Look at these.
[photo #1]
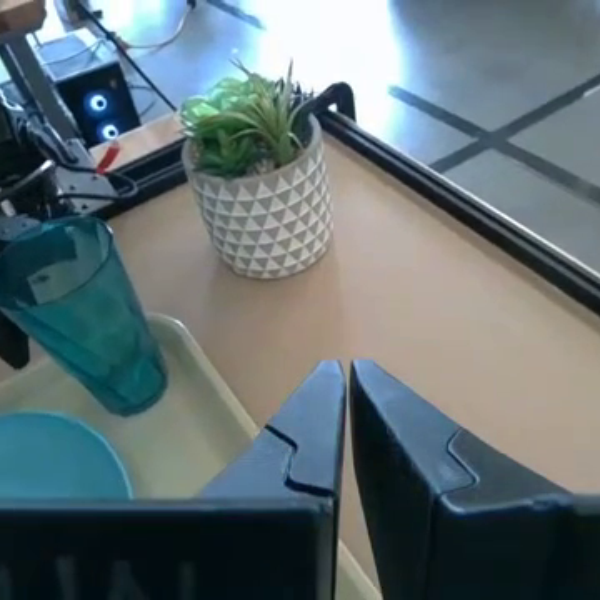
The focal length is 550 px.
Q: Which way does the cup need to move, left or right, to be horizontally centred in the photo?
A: Right.
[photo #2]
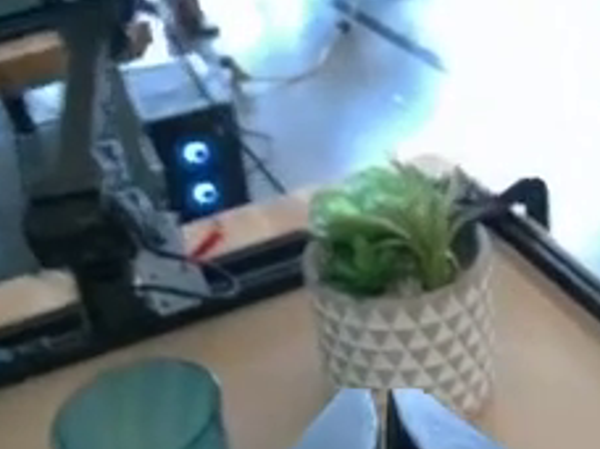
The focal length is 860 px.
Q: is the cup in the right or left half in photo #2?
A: Left.
